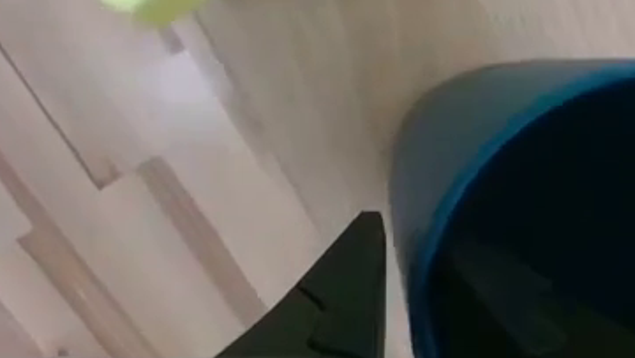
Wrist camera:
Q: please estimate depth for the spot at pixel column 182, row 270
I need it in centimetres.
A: 35.9
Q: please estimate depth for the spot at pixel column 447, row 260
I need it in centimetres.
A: 8.9
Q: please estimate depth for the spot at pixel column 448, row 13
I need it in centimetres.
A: 17.6
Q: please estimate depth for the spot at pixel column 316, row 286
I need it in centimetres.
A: 7.5
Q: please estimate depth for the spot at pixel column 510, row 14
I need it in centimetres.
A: 17.7
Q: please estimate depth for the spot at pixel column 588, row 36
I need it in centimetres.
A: 17.9
